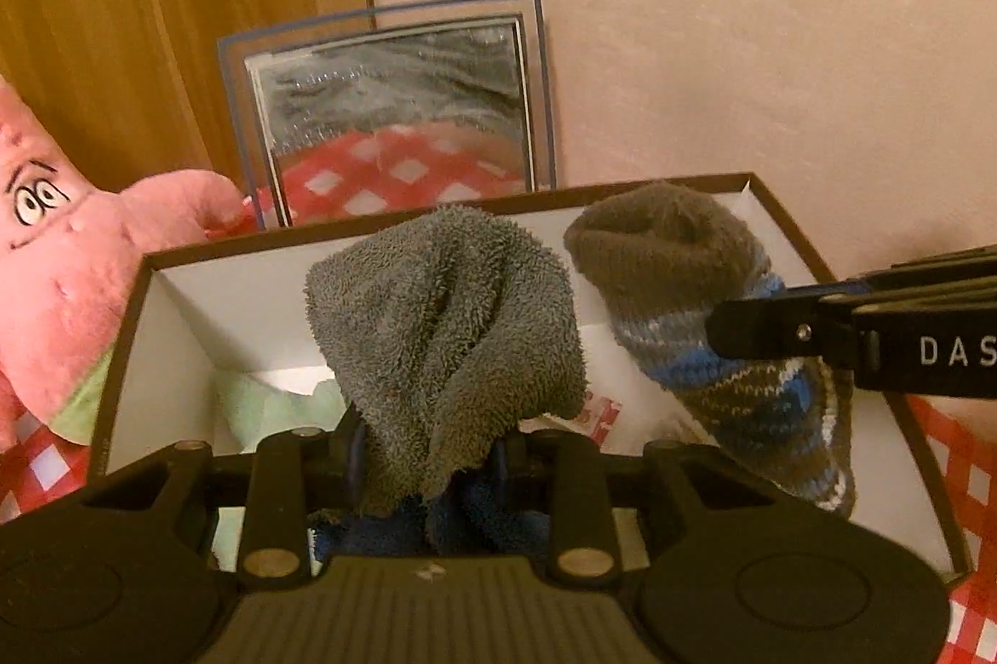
<question>To move the view from the pink starfish plush at [62, 244] over to the knit sock at [664, 254], should the camera pan right or left?</question>
<answer>Right.</answer>
<question>If the knit sock at [664, 254] must leave the photo by the nearest side, which way does it travel, right or left?</question>
<answer>Right.</answer>
<question>If the camera's view of one object were obstructed by the other after lining them up, which would be doing the obstructing, the knit sock at [664, 254] or the pink starfish plush at [62, 244]?</question>
<answer>The knit sock.</answer>
